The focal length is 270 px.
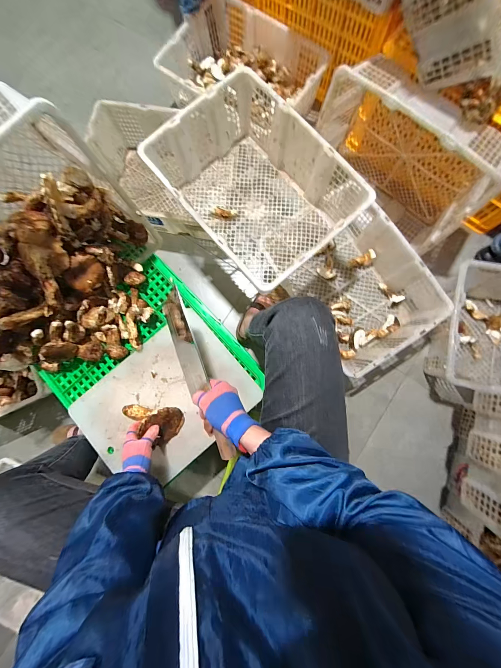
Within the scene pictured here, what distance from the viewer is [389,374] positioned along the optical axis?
2.887ft

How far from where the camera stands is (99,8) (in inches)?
40.75

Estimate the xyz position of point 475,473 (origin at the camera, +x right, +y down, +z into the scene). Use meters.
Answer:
(0.538, 0.332, 0.650)

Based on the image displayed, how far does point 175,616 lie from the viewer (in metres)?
0.20

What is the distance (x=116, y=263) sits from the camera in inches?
24.25

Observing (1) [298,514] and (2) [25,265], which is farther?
(2) [25,265]

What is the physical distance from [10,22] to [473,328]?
6.983 ft

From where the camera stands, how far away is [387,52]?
2.358ft

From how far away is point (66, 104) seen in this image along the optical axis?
38.90 inches

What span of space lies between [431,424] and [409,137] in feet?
2.85

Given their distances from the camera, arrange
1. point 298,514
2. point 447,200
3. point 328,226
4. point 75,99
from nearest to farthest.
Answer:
point 298,514, point 328,226, point 447,200, point 75,99

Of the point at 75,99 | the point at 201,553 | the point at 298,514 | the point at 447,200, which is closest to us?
the point at 201,553

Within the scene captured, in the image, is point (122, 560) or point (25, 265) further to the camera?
point (25, 265)

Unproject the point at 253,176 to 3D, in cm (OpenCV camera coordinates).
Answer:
(0.8, -46.5, 80.3)

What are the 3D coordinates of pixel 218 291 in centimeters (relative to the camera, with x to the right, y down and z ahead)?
(-11.2, -14.5, 94.1)

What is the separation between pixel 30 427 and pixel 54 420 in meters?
0.09

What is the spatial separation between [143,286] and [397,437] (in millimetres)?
868

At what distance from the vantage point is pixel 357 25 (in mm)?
795

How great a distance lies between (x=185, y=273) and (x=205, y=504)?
716 millimetres

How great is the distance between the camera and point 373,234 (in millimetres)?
847

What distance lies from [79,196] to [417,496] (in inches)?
46.54

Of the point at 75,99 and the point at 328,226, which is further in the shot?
the point at 75,99

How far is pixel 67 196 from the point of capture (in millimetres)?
568
